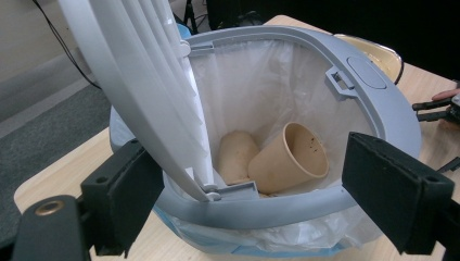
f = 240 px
> How far should the jaws open to grab the cup at 290,162 in mm? Tell me briefly.
63 mm or so.
> Estimate how far from the lens the cup at 290,162 is. Use mm. Tell me briefly.
Depth: 265 mm.
> Let me know the length of the cup at 290,162. Use mm. Tell me briefly.
100 mm, roughly.
